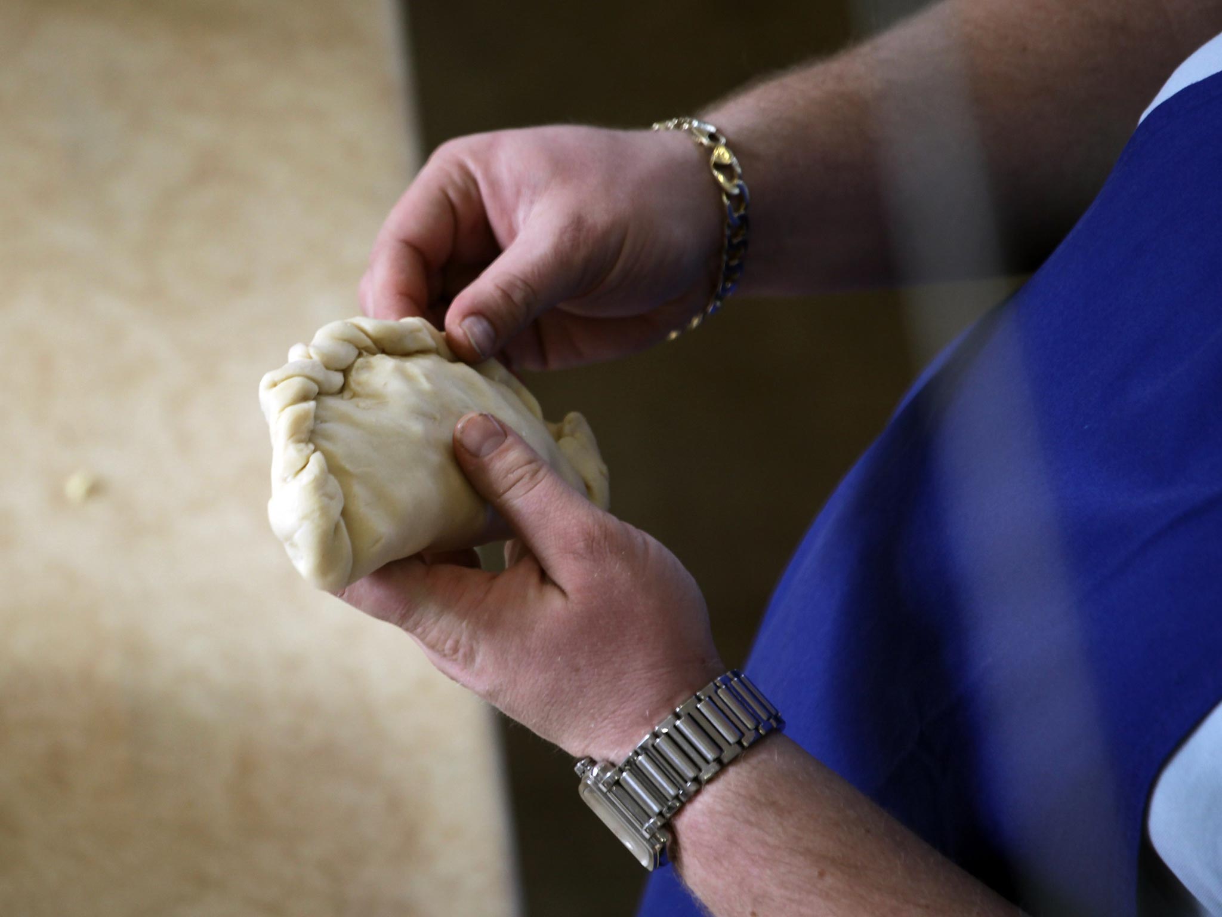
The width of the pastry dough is 11 centimetres.
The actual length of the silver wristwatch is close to 6 centimetres.
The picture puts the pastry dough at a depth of 45 centimetres.
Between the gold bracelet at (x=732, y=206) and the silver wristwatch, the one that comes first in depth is the silver wristwatch.
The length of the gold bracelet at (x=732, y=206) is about 8 centimetres.
